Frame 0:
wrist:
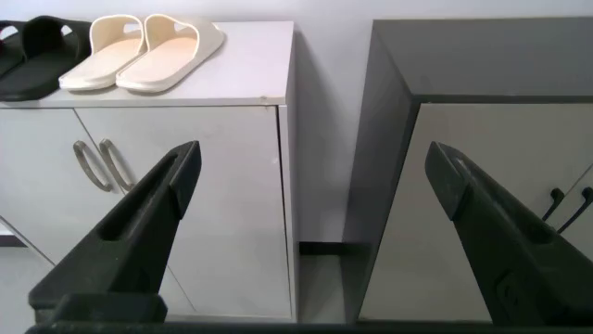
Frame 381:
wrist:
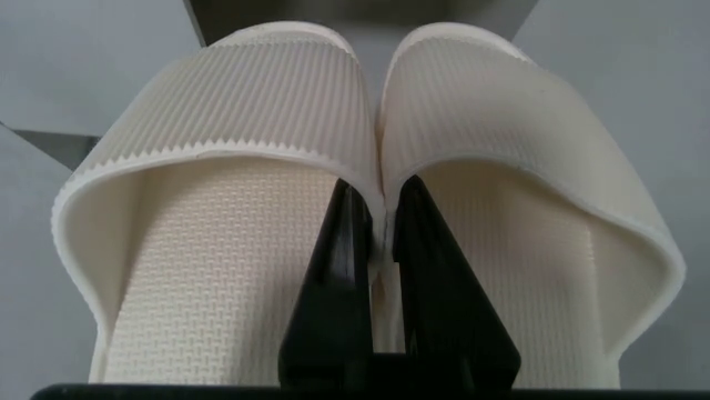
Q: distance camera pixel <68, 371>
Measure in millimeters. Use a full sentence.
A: Seen from the camera, pixel <68, 371> lies at a depth of 398 millimetres.
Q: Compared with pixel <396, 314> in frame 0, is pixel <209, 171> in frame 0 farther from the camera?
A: No.
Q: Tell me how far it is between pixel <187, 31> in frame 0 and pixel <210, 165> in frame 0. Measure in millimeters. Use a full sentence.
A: The Euclidean distance from pixel <187, 31> in frame 0 to pixel <210, 165> in frame 0 measures 220 millimetres.
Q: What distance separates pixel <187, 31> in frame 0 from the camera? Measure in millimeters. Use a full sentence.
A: The estimated depth of pixel <187, 31> in frame 0 from the camera is 472 millimetres.
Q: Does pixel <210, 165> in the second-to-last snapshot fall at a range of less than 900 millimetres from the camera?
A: Yes.
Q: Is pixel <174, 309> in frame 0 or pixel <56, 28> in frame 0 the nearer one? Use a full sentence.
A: Of pixel <174, 309> in frame 0 and pixel <56, 28> in frame 0, nearest the camera position is pixel <56, 28> in frame 0.
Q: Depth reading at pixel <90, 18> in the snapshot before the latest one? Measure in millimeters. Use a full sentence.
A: The image puts pixel <90, 18> in the snapshot before the latest one at a depth of 525 millimetres.
